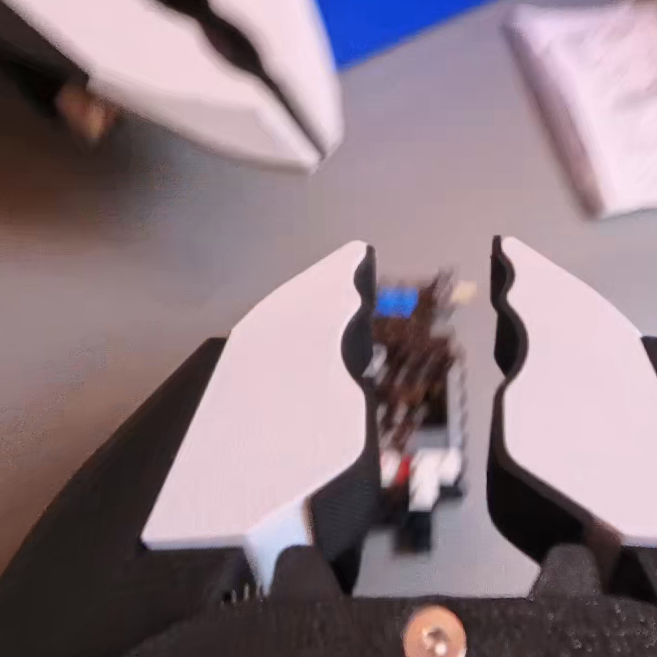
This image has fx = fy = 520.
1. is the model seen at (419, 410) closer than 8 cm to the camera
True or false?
false
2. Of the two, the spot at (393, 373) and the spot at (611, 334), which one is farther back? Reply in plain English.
Between the spot at (393, 373) and the spot at (611, 334), the object deeper in the scene is the spot at (393, 373).
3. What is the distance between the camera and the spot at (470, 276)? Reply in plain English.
The camera's distance to the spot at (470, 276) comes out to 22.3 cm.
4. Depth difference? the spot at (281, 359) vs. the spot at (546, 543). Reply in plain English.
The depth of the spot at (281, 359) minus the depth of the spot at (546, 543) comes out to 2.4 cm.
